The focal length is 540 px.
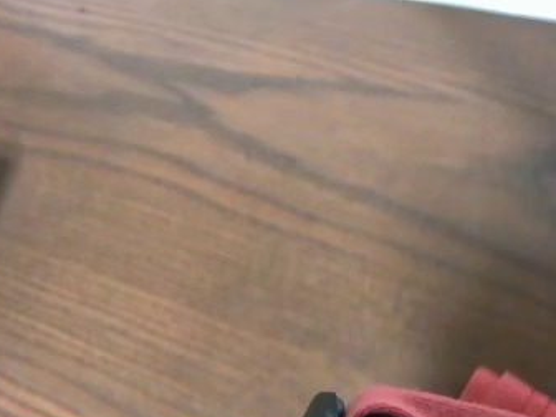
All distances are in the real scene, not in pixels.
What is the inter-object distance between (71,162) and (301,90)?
0.14 m

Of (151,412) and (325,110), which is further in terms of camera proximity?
(325,110)

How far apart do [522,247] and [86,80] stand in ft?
0.90

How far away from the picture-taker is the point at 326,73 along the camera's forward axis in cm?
30.5

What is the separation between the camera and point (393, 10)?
31.3 centimetres

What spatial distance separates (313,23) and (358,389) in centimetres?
21.3

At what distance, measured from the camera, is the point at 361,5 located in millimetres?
321

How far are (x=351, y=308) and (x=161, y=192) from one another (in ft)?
0.40

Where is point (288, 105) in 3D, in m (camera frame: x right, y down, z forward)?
(0.007, -0.057, 0.302)

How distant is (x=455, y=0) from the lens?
0.984 feet

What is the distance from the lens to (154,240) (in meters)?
0.28

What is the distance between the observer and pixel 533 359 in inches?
8.14

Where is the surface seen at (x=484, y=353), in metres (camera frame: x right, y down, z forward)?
(0.086, 0.061, 0.214)

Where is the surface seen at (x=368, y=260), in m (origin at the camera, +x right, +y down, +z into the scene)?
(0.042, 0.024, 0.248)

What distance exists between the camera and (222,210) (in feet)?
0.93

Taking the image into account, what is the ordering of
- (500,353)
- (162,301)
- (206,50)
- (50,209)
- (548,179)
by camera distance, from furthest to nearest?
(206,50)
(50,209)
(162,301)
(548,179)
(500,353)

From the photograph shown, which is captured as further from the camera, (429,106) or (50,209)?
(50,209)

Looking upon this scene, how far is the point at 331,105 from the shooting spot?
0.965 ft

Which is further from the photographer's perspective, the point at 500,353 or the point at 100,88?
the point at 100,88

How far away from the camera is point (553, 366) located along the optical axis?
0.20m

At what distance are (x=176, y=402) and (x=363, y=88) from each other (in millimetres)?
184

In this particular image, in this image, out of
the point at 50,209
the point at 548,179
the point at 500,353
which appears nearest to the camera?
the point at 500,353

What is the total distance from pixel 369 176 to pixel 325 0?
0.13m
